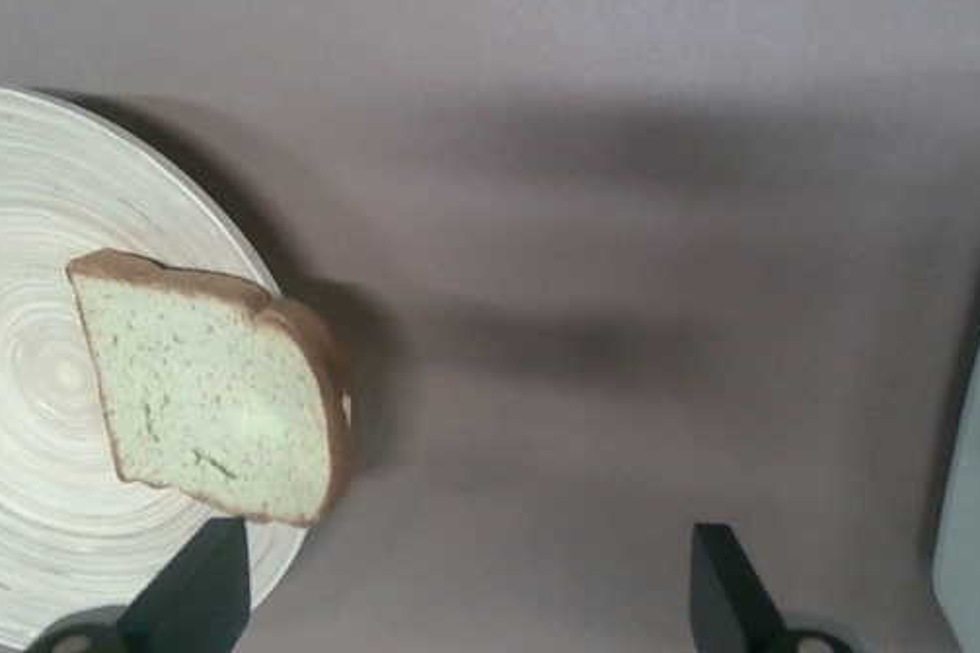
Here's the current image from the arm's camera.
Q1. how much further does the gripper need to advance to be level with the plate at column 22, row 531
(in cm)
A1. 23.7

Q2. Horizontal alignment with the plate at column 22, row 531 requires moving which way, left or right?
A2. left

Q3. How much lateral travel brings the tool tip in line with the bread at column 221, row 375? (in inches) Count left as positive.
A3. +4.7

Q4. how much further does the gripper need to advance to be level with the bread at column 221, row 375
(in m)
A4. 0.160

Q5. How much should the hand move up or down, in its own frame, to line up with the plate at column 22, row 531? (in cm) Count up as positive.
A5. -11.4

